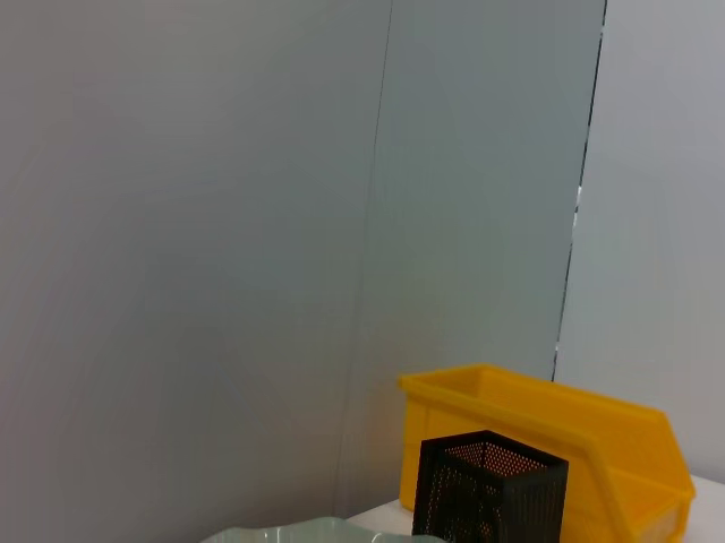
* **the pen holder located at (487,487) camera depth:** 42 centimeters
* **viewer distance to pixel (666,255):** 85 centimeters
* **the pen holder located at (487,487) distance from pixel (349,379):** 22 centimeters
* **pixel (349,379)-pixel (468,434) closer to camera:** Pixel (468,434)
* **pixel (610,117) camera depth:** 89 centimeters
